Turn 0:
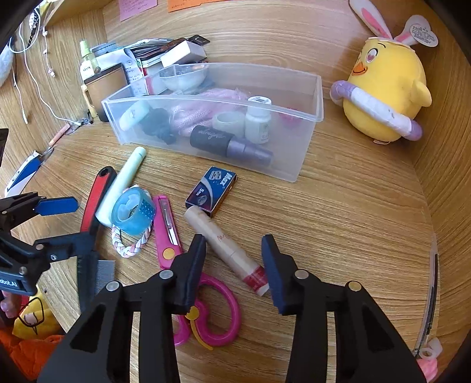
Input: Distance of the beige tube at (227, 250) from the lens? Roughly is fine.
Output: The depth of the beige tube at (227, 250) is 12 cm.
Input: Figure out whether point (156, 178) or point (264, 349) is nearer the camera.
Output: Out of point (264, 349) and point (156, 178), closest to the camera is point (264, 349).
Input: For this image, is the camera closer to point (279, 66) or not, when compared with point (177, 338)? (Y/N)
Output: N
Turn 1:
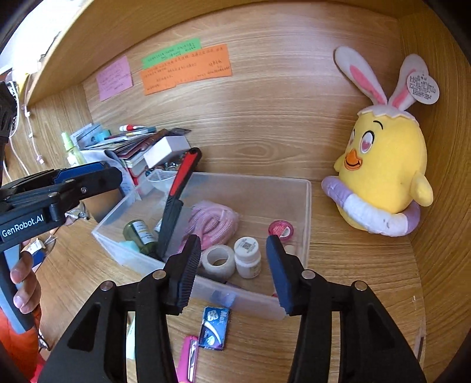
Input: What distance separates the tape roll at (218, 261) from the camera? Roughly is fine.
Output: The tape roll at (218, 261) is at a depth of 21 cm.
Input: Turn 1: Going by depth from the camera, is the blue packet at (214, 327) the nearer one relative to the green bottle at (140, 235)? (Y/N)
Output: Y
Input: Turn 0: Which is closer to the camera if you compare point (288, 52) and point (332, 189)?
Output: Comparing point (288, 52) with point (332, 189), the nearer to the camera is point (332, 189).
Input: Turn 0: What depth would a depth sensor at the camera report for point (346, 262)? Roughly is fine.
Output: Relative to the camera, point (346, 262) sits at a depth of 12 cm.
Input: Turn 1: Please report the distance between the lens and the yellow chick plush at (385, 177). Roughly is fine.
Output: The camera is separated from the yellow chick plush at (385, 177) by 15 cm.
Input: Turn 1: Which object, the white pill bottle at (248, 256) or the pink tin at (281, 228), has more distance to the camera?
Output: From the camera's viewpoint, the farther of the white pill bottle at (248, 256) and the pink tin at (281, 228) is the pink tin.
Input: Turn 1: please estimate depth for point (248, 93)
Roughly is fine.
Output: From where the picture was taken, point (248, 93) is about 29 cm away.
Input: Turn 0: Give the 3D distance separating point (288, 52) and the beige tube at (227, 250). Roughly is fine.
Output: The segment joining point (288, 52) and the beige tube at (227, 250) has a length of 37 cm.
